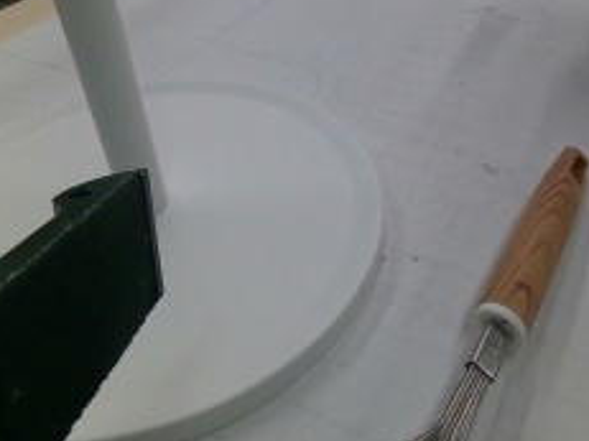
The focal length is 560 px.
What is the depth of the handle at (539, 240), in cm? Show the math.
Real size: about 1.9 cm
Endpoints: (515, 229), (561, 251)
Size in pixels = sqrt((561 - 515)^2 + (251 - 229)^2) = 51 px
Depth = focal length * real size / size in pixels = 560 * 1.9 / 51 = 20.9 cm
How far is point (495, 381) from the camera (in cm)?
19.3
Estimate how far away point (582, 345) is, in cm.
20.5
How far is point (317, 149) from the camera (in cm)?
27.8
